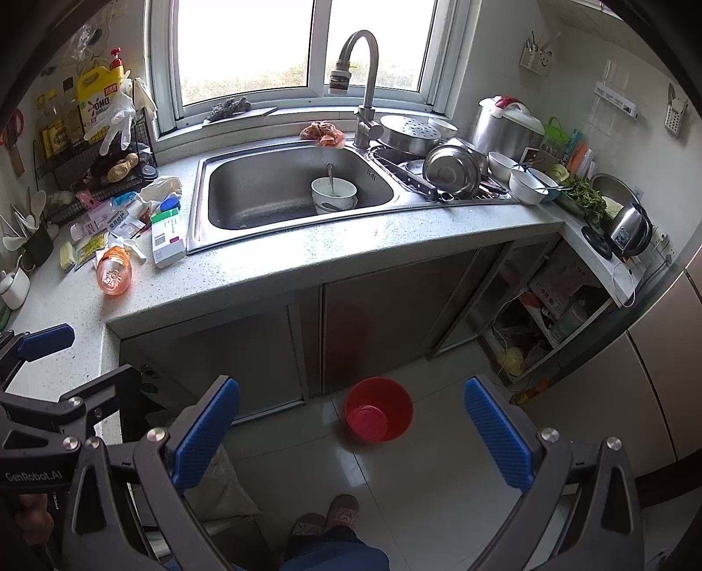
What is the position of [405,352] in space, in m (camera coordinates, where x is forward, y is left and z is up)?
(0.975, -0.191, -0.202)

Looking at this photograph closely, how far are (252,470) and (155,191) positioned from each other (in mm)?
931

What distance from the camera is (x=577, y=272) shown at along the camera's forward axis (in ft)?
2.445

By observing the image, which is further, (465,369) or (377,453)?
(465,369)

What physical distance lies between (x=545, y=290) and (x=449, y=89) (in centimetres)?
88.1

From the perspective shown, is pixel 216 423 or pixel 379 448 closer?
pixel 216 423

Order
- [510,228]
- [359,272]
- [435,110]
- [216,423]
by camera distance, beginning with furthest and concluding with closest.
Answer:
[435,110], [510,228], [359,272], [216,423]

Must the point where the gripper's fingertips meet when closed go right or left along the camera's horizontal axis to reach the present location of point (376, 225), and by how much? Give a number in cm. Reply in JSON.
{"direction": "right", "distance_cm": 3.8}

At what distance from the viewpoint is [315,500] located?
756mm

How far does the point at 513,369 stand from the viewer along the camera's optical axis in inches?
40.03

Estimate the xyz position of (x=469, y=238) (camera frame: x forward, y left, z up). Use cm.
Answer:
(48.2, -22.7, 11.8)

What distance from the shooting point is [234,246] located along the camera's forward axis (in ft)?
1.255

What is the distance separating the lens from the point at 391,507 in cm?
76.1

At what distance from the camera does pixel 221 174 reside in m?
0.590

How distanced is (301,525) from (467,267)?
0.970 metres

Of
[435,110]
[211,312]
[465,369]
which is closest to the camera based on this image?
[211,312]

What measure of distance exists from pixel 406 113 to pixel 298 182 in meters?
0.486

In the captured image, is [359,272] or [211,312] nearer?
[211,312]

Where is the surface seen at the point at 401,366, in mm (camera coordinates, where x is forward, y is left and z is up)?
(1115, -203, -293)

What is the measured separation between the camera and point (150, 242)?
1.231ft

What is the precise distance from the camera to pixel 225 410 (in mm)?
95

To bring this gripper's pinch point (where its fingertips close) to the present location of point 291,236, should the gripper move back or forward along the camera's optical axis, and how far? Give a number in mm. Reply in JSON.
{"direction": "forward", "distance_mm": 278}

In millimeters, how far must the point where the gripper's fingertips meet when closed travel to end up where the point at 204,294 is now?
290

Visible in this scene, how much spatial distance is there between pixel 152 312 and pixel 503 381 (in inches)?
52.64

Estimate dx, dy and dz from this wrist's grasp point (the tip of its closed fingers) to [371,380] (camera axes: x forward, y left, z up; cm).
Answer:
(70.6, -5.7, -22.5)

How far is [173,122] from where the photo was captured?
1.782 feet

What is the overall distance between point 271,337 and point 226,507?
0.629 metres
